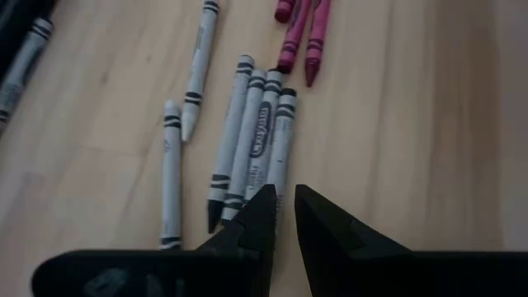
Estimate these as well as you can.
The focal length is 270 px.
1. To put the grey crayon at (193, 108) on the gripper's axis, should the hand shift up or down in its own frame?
Up.
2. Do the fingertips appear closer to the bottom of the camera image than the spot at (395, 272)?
No.
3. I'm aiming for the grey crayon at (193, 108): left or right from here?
Left.
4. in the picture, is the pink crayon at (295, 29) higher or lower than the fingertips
Higher.
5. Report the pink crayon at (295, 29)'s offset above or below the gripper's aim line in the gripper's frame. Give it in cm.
Up by 6.8 cm.
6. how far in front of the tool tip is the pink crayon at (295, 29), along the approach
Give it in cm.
6.0 cm.
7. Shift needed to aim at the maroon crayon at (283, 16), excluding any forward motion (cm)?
Left by 0.1 cm, then up by 7.5 cm.
